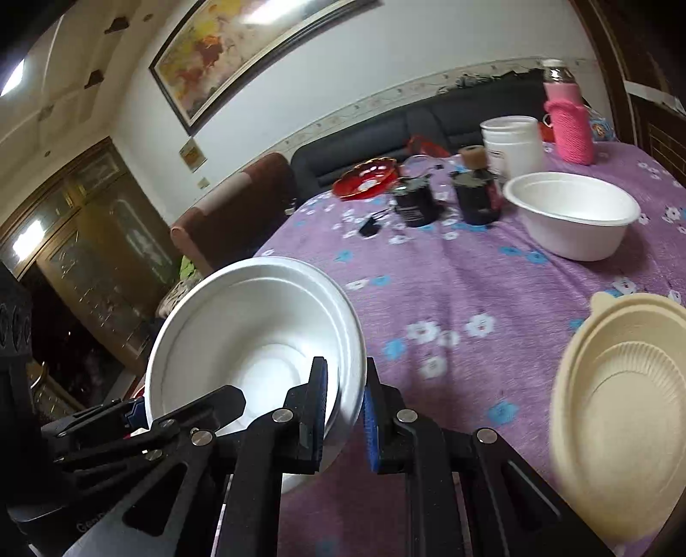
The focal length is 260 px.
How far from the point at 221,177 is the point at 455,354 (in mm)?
2472

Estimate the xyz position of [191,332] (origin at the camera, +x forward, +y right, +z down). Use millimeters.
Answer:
(151, -96, 24)

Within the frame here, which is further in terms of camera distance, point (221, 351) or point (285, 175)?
point (285, 175)

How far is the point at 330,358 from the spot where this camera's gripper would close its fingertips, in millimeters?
13

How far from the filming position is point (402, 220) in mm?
366

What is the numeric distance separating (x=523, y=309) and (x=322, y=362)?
17.0 centimetres

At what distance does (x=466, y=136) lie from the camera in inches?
39.27

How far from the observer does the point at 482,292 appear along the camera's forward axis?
8.21 inches

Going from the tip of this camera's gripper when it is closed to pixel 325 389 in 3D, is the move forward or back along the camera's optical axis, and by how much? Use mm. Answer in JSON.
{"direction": "back", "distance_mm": 32}

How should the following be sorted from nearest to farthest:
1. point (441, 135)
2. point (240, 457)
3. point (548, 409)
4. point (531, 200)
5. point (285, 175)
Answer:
1. point (240, 457)
2. point (548, 409)
3. point (531, 200)
4. point (441, 135)
5. point (285, 175)

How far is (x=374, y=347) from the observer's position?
0.748ft

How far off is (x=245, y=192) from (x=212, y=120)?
98.1cm

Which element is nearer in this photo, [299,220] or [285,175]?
[299,220]

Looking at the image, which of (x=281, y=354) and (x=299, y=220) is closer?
(x=281, y=354)

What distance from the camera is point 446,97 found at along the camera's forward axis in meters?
0.981

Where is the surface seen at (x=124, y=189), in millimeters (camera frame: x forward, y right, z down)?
(2191, -2602, -1285)

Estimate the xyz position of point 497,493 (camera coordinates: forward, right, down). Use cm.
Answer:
(4.2, 3.9, 4.9)

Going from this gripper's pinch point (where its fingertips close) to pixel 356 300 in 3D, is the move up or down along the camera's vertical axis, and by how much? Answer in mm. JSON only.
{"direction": "up", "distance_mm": 32}

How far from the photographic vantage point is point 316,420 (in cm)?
7.8

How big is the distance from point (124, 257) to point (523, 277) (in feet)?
11.003

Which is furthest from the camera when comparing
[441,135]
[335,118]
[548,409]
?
[335,118]

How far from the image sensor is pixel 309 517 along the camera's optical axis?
13.3 centimetres

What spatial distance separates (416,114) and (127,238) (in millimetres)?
3116

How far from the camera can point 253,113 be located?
151.6 cm

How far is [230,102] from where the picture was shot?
1.471 meters

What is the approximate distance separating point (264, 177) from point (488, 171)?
1.572 meters

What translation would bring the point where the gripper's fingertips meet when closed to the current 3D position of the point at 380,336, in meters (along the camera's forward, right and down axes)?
(0.104, 0.036, 0.000)
